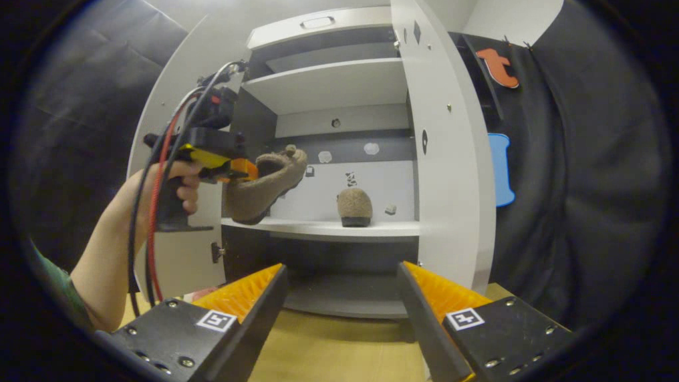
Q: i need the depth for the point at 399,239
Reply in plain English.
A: Around 61.0 cm.
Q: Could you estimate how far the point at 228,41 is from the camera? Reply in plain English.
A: About 39.6 cm.
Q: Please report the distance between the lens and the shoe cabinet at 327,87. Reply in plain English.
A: 57.1 cm or so.
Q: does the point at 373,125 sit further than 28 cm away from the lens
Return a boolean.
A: True
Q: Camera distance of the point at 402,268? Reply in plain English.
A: 13.7 cm, roughly.
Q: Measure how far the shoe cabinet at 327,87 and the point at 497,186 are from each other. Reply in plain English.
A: They're about 71.1 cm apart.
